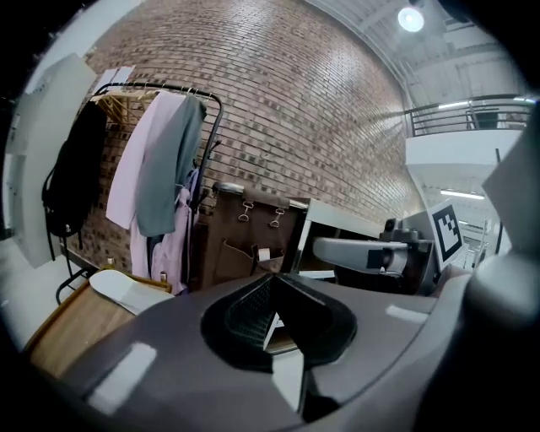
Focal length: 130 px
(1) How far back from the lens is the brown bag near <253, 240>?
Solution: 425 mm.
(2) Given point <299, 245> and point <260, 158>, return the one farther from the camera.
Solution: Point <260, 158>.
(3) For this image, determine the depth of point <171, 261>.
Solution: 428 mm.
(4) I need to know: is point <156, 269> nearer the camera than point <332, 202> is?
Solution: Yes.
